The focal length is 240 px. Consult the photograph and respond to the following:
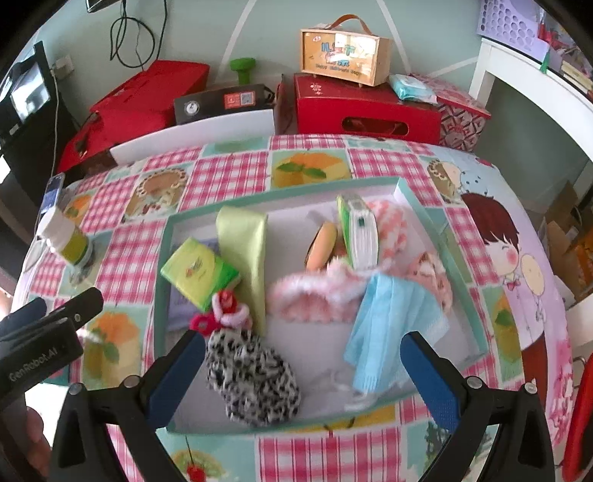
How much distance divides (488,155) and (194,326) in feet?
3.196

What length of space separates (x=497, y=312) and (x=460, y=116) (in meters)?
0.516

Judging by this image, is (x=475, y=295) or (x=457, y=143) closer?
(x=475, y=295)

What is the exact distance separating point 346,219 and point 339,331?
9.7cm

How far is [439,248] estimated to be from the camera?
0.216 meters

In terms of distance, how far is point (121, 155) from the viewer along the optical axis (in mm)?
416

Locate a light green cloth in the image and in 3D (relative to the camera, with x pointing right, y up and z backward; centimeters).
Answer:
(245, 246), at (-4.6, -0.5, -20.7)

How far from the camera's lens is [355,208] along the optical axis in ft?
0.553

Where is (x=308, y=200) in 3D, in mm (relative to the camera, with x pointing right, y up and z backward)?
(14, 49, -275)

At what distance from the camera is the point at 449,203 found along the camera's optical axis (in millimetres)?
283

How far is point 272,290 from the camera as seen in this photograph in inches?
7.72

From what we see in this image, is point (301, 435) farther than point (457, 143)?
No

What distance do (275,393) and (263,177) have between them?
0.265 meters

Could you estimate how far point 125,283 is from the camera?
0.231 metres

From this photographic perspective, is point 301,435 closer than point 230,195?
Yes

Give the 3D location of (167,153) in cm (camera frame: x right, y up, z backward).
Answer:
(-24.8, 17.5, -38.1)

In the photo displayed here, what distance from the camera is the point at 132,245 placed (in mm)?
267

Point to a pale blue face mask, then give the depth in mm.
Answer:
(388, 330), 147 mm

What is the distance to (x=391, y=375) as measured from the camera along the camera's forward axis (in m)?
0.138

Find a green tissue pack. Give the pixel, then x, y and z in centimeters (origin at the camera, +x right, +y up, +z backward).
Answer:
[199, 273], at (-8.3, -2.6, -18.8)

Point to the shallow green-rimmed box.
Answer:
(161, 261)

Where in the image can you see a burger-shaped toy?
(323, 246)
